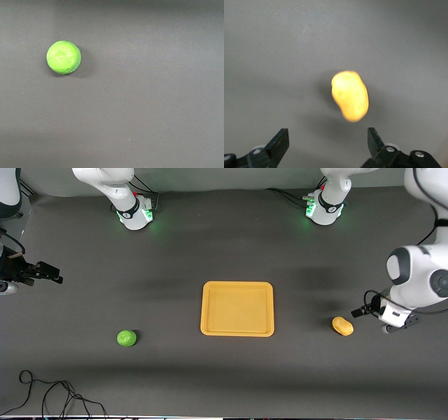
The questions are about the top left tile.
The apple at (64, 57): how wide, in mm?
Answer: 73 mm
